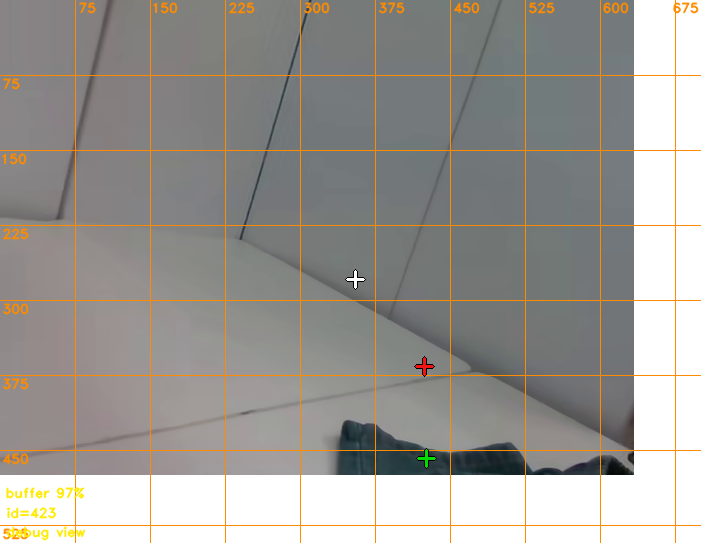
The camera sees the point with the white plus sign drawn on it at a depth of 111.6 centimetres.
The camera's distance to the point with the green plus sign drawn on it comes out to 56.7 centimetres.
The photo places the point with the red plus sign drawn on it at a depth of 85.8 centimetres.
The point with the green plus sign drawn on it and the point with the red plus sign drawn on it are 29.8 centimetres apart.
